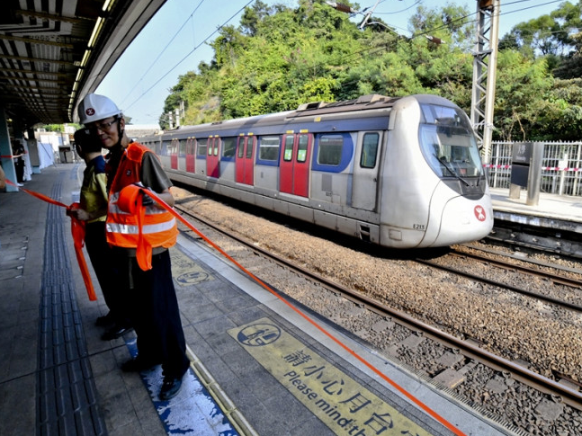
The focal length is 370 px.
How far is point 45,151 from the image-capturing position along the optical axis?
115 ft

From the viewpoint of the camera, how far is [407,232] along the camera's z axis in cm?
642

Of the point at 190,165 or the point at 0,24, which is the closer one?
the point at 0,24

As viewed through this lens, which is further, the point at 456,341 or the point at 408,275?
the point at 408,275

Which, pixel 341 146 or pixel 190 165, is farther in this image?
pixel 190 165

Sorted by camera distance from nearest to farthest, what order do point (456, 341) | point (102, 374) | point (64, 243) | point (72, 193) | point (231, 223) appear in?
point (102, 374), point (456, 341), point (64, 243), point (231, 223), point (72, 193)

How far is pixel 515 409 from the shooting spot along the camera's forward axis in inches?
124

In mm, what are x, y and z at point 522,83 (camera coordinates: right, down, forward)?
(11228, -6554, 17782)

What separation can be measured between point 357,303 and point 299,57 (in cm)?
3211

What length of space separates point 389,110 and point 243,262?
3832mm

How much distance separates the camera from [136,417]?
268 centimetres

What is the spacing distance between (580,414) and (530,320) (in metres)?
1.68

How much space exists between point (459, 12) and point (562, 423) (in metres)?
36.2

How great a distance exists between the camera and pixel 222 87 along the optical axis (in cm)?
4101

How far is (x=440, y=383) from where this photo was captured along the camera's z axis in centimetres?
338

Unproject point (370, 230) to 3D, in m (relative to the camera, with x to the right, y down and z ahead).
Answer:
(1.51, 0.24, 6.99)

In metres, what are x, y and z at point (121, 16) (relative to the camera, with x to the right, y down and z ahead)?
(-2.56, -3.05, 5.59)

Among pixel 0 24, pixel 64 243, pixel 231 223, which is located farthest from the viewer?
pixel 231 223

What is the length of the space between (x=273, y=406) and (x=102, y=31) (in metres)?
6.80

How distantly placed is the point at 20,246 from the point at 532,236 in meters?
10.6

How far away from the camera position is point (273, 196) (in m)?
9.81

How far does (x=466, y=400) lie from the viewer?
120 inches

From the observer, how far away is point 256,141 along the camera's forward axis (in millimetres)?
10626
